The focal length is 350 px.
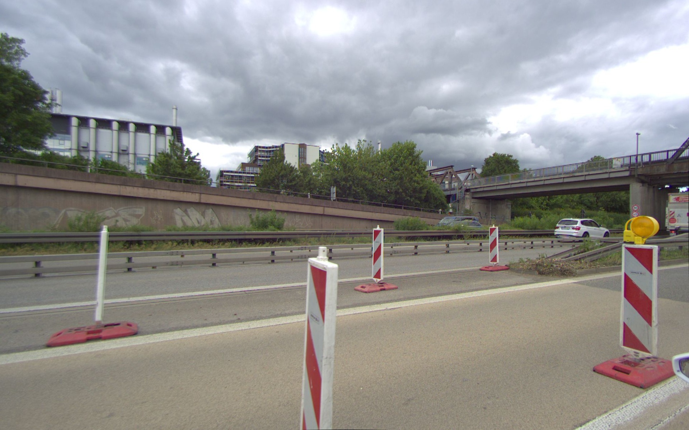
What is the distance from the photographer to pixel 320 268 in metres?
10.0

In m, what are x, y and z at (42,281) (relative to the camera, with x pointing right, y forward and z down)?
(-6.61, 7.66, 1.33)

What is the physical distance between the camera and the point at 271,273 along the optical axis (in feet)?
30.2

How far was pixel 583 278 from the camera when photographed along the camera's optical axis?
8.71 m

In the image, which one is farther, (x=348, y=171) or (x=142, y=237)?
(x=348, y=171)

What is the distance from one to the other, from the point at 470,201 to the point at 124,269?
178ft

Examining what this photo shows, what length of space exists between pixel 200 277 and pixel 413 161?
5001 cm

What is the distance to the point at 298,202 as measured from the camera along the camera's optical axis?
29.5 m

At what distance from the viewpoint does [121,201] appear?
2353 cm

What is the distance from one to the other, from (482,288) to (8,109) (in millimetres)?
38895

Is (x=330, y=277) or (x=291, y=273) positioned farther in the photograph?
(x=291, y=273)

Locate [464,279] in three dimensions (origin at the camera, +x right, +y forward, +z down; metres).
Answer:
(2.83, 8.50, 1.43)

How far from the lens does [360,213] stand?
3274 cm

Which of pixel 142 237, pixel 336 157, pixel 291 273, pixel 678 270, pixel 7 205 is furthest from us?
pixel 336 157

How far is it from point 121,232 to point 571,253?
15457 millimetres

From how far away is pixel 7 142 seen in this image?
1100 inches

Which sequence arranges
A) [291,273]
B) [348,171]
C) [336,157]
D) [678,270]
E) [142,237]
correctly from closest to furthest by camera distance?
[291,273], [678,270], [142,237], [348,171], [336,157]

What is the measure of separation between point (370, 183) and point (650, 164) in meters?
31.9

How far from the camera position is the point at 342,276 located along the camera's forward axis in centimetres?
873

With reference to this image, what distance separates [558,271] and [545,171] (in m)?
40.9

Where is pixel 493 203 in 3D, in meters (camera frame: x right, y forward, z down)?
(24.65, 59.59, -2.25)

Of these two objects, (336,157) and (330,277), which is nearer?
(330,277)

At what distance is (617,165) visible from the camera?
37.2 metres
